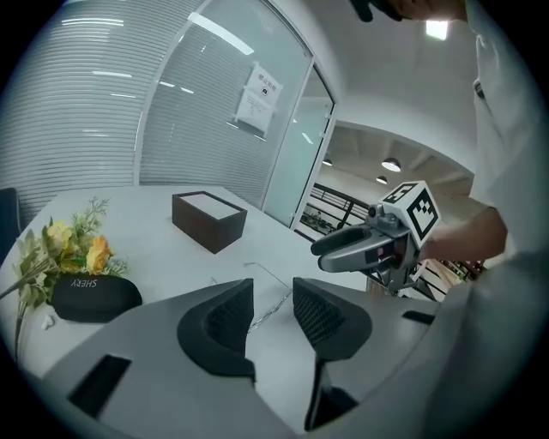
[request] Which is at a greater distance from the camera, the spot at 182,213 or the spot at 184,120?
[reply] the spot at 184,120
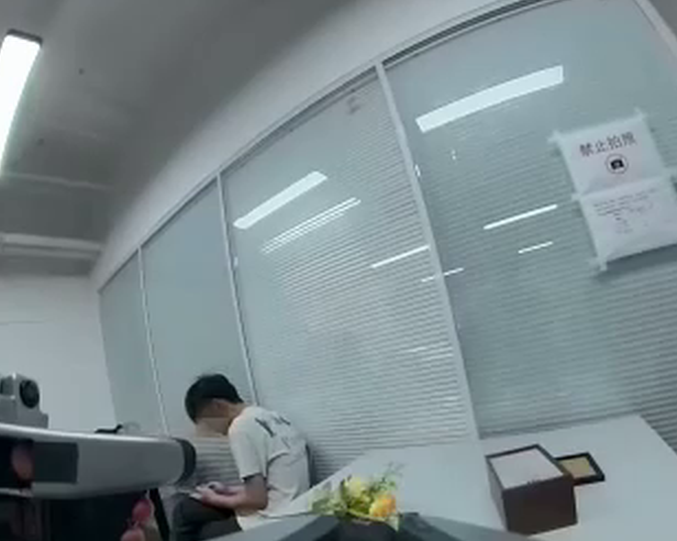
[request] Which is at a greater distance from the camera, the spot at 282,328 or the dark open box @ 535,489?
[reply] the spot at 282,328
